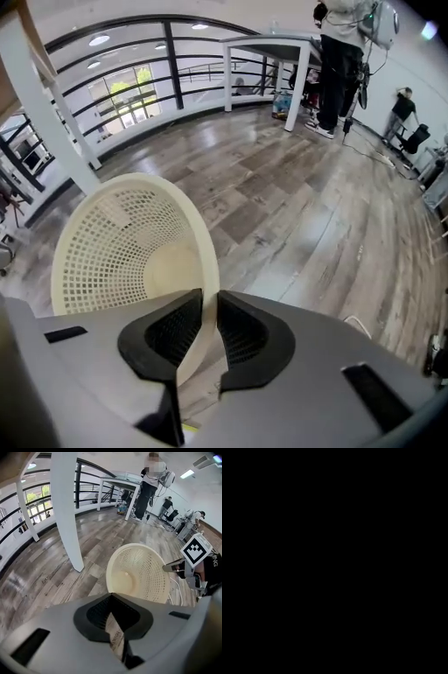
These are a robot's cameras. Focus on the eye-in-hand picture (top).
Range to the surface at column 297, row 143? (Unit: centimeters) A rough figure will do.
Approx. 81 cm.
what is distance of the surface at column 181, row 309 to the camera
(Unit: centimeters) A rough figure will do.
Approx. 7 cm.
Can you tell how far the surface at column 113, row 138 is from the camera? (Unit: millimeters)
Approx. 720 mm.
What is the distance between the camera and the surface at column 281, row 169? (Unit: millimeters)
Approx. 623 mm.
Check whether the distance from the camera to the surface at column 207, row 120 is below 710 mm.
No.
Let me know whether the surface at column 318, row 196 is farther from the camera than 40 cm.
Yes.
